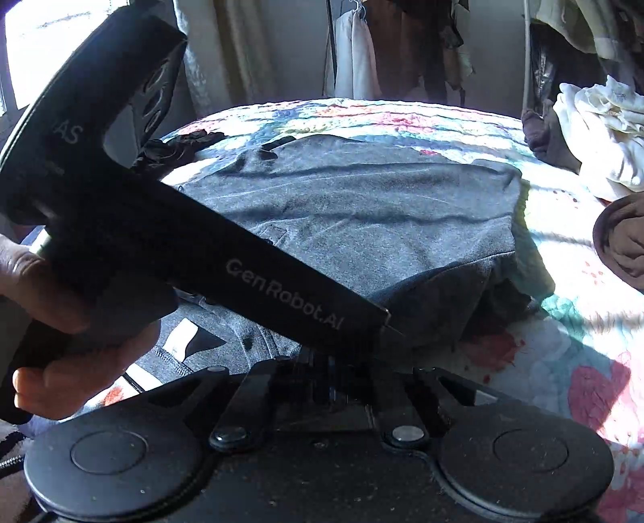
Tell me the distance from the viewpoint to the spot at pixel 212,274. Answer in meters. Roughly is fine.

0.08 m.

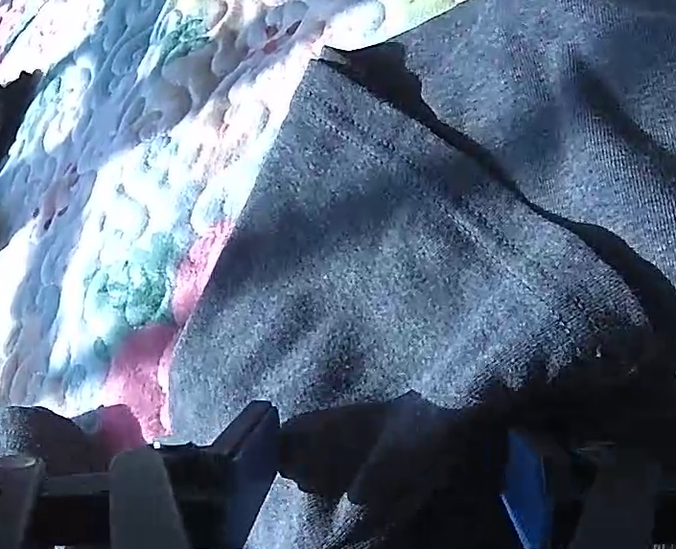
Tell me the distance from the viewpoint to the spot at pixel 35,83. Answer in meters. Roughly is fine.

0.46 m.

